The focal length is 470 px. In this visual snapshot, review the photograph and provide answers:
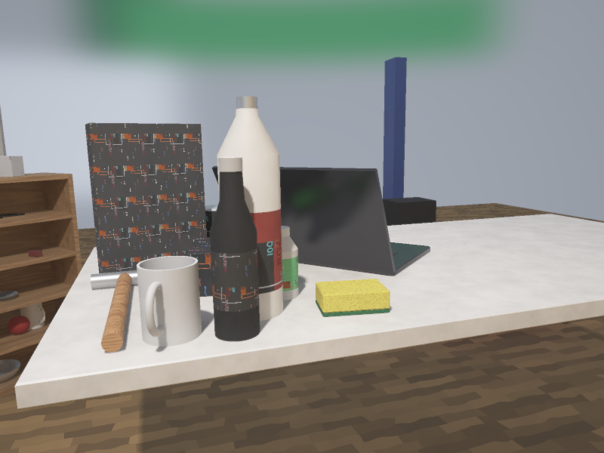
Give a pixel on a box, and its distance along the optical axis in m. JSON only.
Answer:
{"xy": [145, 191], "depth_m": 0.895}

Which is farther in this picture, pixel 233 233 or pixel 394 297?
pixel 394 297

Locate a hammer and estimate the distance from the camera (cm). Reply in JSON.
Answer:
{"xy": [117, 306], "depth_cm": 65.9}

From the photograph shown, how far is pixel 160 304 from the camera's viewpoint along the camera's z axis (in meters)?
0.57

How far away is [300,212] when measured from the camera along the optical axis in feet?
2.93

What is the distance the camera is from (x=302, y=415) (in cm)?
152.5

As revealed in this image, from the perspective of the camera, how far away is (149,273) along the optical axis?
0.57 meters

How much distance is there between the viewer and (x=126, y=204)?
880 mm

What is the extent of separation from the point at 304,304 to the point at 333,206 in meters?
0.20

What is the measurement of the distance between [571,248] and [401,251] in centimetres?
40.4

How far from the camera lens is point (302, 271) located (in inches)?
36.14

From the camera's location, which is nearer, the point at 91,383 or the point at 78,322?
the point at 91,383

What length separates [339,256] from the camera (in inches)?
35.89

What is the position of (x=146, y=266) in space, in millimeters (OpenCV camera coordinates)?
(-206, 52, 619)

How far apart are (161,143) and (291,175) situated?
0.26m

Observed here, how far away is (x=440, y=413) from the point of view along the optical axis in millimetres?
1526

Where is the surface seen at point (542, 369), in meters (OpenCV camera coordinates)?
(0.927, 0.552, 1.806)

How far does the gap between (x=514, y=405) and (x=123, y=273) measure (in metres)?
1.37

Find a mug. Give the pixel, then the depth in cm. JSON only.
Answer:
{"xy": [169, 300], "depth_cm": 57.5}

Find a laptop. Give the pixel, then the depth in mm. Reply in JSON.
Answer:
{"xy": [340, 220], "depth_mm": 855}

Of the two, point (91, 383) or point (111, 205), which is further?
point (111, 205)
